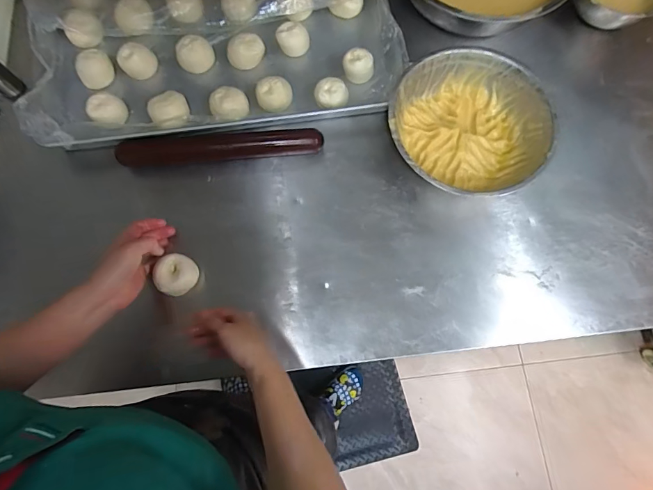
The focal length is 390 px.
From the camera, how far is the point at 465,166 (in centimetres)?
62.8

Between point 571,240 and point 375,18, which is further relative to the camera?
point 375,18

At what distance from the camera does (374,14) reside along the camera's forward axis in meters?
0.705

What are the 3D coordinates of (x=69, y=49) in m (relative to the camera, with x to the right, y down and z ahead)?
(-0.470, -0.357, 0.722)

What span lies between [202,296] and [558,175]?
2.000 ft

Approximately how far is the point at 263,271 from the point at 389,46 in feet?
1.405

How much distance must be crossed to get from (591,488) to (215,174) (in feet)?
4.987

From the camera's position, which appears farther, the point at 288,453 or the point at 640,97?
the point at 640,97

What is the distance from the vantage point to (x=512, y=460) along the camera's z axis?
1.331 meters

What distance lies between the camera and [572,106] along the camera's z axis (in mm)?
695

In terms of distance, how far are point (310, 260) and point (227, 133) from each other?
24.7 centimetres

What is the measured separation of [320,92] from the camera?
0.651 m

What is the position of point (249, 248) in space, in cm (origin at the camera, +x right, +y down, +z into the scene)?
(-12.0, 0.5, 61.3)

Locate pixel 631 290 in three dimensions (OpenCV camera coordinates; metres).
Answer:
(0.467, 0.070, 0.605)

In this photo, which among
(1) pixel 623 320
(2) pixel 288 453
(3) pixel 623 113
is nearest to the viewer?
(2) pixel 288 453

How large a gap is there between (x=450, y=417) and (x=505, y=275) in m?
0.938

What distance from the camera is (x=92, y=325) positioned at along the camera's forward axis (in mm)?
480

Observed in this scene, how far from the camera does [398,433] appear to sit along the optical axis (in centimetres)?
131.6

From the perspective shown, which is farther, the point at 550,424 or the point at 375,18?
the point at 550,424

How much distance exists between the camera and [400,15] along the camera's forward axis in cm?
77.3

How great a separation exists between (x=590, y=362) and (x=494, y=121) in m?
1.170

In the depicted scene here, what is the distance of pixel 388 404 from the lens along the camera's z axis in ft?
4.443

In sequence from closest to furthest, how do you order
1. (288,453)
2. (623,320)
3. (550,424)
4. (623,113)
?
(288,453), (623,320), (623,113), (550,424)
